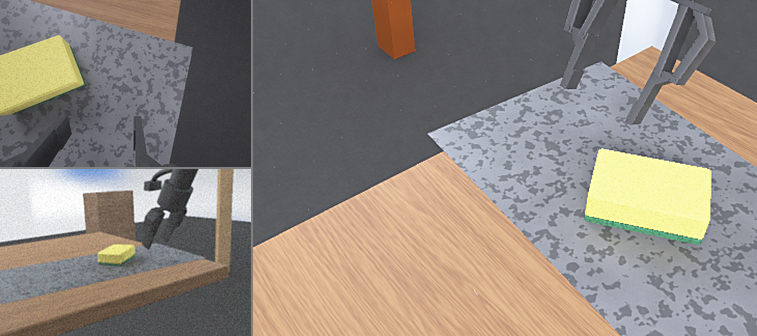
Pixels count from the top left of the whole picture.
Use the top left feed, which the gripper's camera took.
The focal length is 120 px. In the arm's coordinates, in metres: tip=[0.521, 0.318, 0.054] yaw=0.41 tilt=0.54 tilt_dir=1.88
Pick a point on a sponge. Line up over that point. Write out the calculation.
Sponge: pixel (34, 75)
Spot straight below the gripper: (107, 119)
Gap right in the image ~ -0.076 m
Gap up in the image ~ 0.049 m
Image right, in the arm's axes = (cos(yaw), sin(yaw)) = (cos(0.41), sin(0.41)) = (0.917, 0.399)
Image up, in the arm's axes = (-sin(yaw), cos(yaw)) = (-0.399, 0.917)
Move = gap right * image right + gap up * image up = -0.076 * (0.917, 0.399) + 0.049 * (-0.399, 0.917) = (-0.089, 0.015) m
Goal = tip + move = (0.521, 0.318) + (-0.089, 0.015) = (0.432, 0.333) m
Distance to move = sqrt((-0.089)**2 + 0.015**2) = 0.090 m
Already lined up (within 0.02 m)? 0.090 >= 0.02, so no
